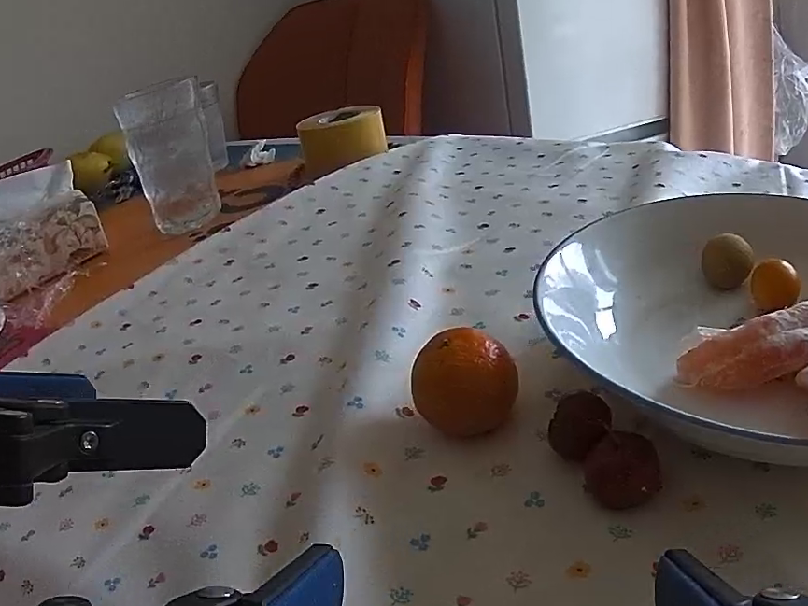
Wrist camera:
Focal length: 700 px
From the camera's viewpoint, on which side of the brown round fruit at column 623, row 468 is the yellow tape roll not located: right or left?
Right.
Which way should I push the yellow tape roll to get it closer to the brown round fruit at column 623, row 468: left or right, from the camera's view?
Right.
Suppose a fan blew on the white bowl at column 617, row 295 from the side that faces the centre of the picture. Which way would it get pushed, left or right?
Right.
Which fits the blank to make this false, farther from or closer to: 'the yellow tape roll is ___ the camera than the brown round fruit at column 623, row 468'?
Closer to.
